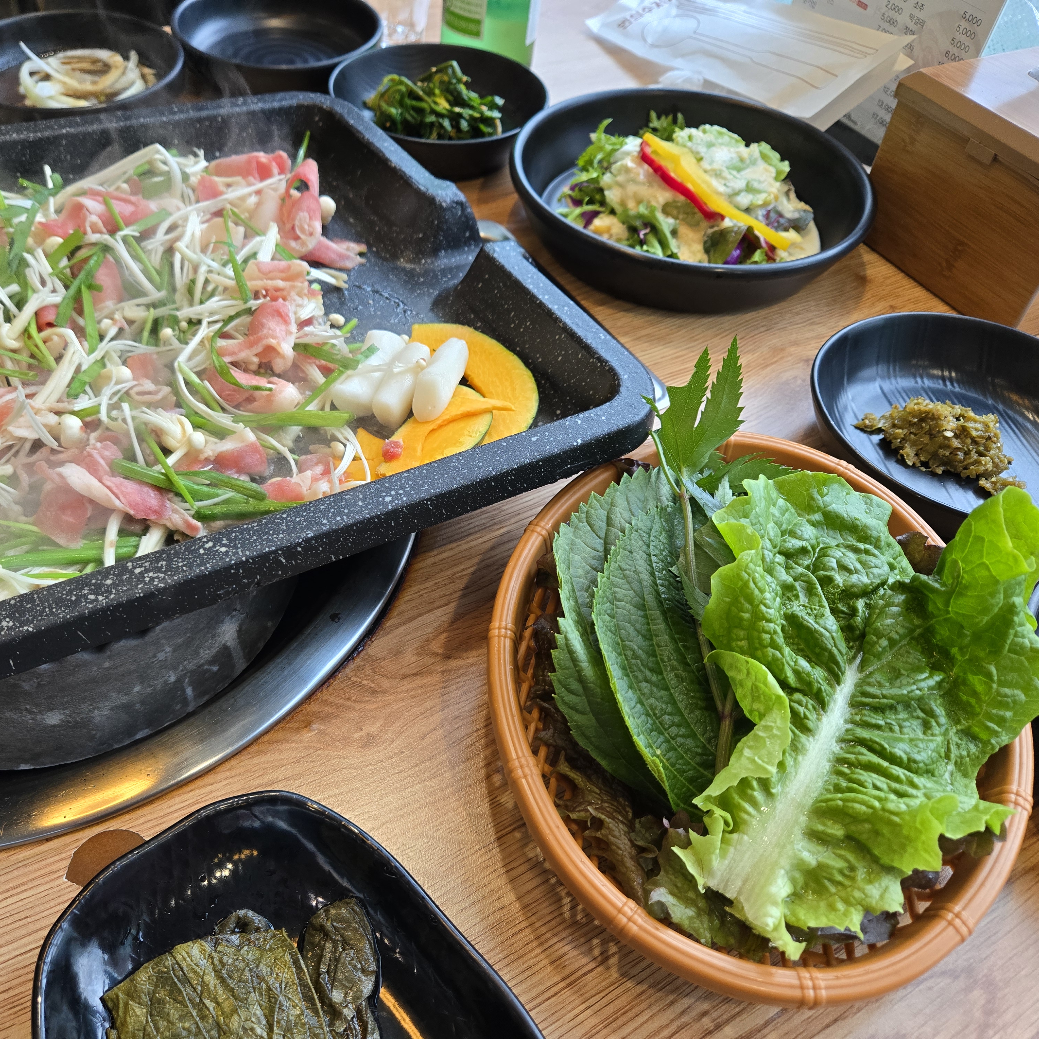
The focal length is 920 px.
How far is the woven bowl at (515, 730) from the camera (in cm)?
31.0
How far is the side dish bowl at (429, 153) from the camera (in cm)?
57.8
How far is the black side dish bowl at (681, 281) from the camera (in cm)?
51.4
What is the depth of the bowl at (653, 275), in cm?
51.4
